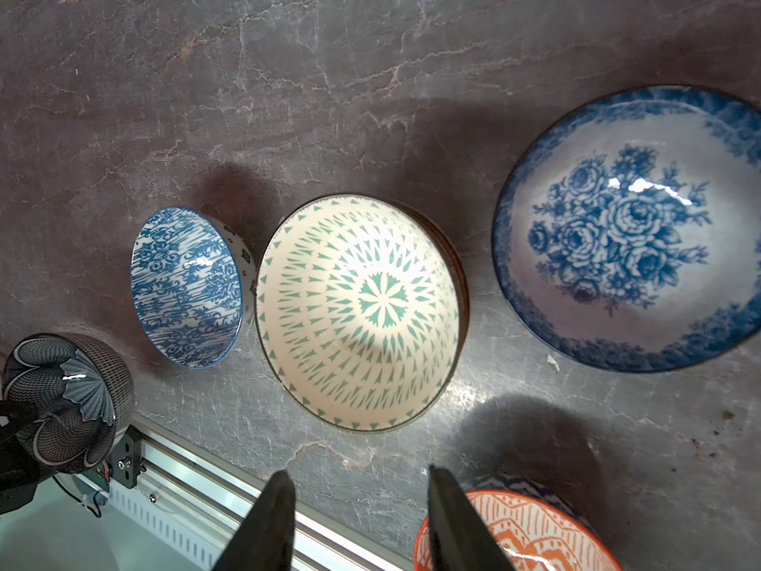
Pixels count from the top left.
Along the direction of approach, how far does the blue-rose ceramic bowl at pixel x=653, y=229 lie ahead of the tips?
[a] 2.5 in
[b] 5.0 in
b
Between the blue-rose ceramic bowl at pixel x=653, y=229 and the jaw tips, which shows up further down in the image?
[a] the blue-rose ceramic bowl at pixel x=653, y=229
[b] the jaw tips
b
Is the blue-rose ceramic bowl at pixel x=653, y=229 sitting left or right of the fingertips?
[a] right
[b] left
a
